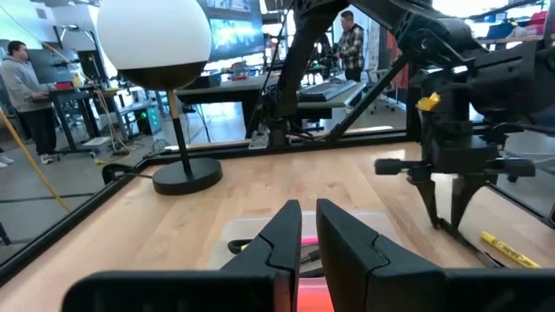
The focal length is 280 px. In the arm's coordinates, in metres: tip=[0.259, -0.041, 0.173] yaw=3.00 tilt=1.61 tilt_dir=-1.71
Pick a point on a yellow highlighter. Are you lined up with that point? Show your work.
Yellow highlighter: at (496, 243)
Spot straight below the gripper: below the image
Error right in the image ~ 0.246 m
Error up in the image ~ 0.201 m
Image right, in the arm's axes = (cos(yaw), sin(yaw)) = (cos(3.00), sin(3.00)) = (-0.990, 0.141)
Image up, in the arm's axes = (-sin(yaw), cos(yaw)) = (-0.141, -0.990)
Move = error right * image right + error up * image up = 0.246 * (-0.990, 0.141) + 0.201 * (-0.141, -0.990) = (-0.272, -0.164) m
Goal = tip + move = (0.259, -0.041) + (-0.272, -0.164) = (-0.013, -0.205) m
Distance to move = sqrt((-0.272)**2 + (-0.164)**2) = 0.318 m
Lined up (within 0.02 m)? 0.318 >= 0.02, so no
